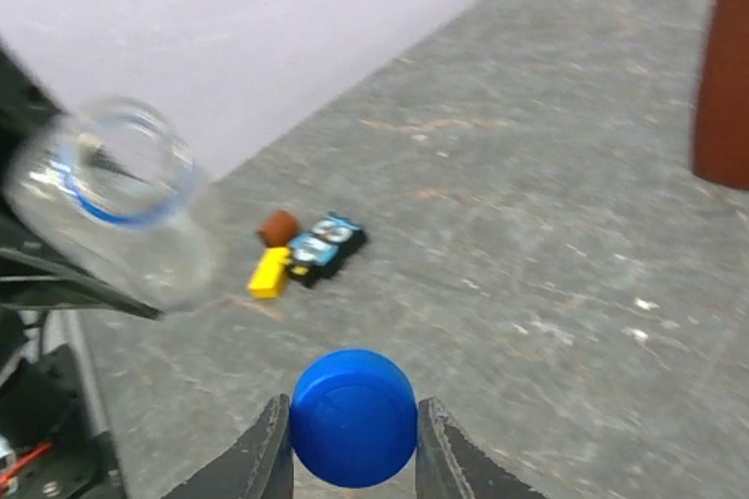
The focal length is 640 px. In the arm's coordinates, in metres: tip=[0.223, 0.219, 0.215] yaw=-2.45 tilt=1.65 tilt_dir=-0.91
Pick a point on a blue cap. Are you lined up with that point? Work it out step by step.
Blue cap: at (352, 409)
Going straight down, the gripper lands at: (357, 408)
Error right in the picture: about 0.004 m
Error up in the picture: about -0.008 m
Picture right, in the arm's axes = (cos(yaw), sin(yaw)) = (cos(-2.45), sin(-2.45)) = (-0.770, -0.638)
Picture up, in the arm's axes = (-sin(yaw), cos(yaw)) = (0.638, -0.770)
Move = error right * picture right + error up * picture up = 0.004 * (-0.770, -0.638) + (-0.008) * (0.638, -0.770) = (-0.008, 0.004) m
Target = tip + move = (0.223, 0.219) + (-0.008, 0.004) = (0.215, 0.223) m
Distance to move = sqrt((-0.008)^2 + 0.004^2) = 0.009 m
Lined up (within 0.02 m)? 0.009 < 0.02, so yes
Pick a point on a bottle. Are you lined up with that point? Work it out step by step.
Bottle: at (107, 186)
Going straight down, the gripper lands at: (357, 408)
Error right in the picture: about -0.046 m
Error up in the picture: about 0.045 m
Picture right, in the arm's axes = (cos(yaw), sin(yaw)) = (cos(-2.45), sin(-2.45)) = (-0.770, -0.638)
Picture up, in the arm's axes = (-sin(yaw), cos(yaw)) = (0.638, -0.770)
Move = error right * picture right + error up * picture up = -0.046 * (-0.770, -0.638) + 0.045 * (0.638, -0.770) = (0.064, -0.005) m
Target = tip + move = (0.223, 0.219) + (0.064, -0.005) = (0.287, 0.214) m
Distance to move = sqrt(0.064^2 + (-0.005)^2) = 0.064 m
Lined up (within 0.02 m)? 0.064 >= 0.02, so no
